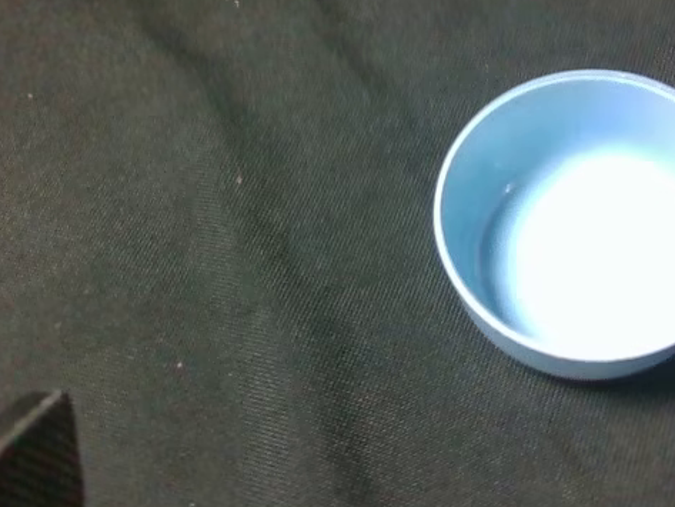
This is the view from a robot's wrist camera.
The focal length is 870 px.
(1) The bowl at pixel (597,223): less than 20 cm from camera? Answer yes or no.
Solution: No
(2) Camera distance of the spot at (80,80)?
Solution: ~45.4 cm
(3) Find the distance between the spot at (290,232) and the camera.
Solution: ~39.7 cm
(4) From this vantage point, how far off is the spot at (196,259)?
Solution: ~40.1 cm
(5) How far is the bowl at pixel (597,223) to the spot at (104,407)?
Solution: ~22.5 cm
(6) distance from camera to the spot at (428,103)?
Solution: ~40.7 cm
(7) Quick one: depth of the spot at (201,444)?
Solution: ~36.8 cm
